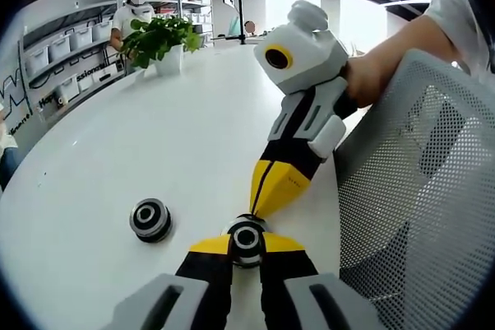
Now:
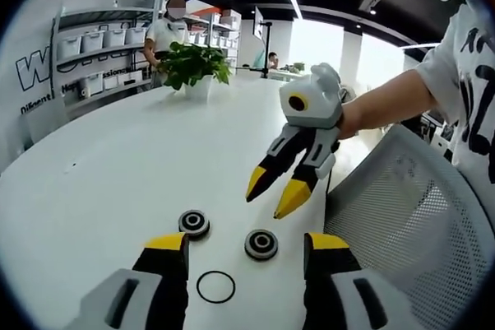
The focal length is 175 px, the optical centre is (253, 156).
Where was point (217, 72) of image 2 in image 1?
[184, 39]
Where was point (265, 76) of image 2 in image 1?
[242, 42]
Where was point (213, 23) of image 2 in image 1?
[182, 1]
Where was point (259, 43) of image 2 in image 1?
[231, 10]
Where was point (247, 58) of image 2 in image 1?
[221, 28]
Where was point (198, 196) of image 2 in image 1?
[160, 178]
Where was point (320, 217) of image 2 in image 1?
[330, 184]
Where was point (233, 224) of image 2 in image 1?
[206, 211]
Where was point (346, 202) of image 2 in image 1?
[361, 158]
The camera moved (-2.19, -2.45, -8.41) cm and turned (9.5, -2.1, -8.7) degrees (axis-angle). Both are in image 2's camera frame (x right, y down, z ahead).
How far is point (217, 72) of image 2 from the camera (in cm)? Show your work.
In image 1: (184, 39)
Lens distortion: too large to triangulate
Depth by eye ≈ 70.6 cm
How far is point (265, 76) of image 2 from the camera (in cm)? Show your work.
In image 1: (242, 42)
Lens distortion: too large to triangulate
Depth by eye ≈ 195.9 cm
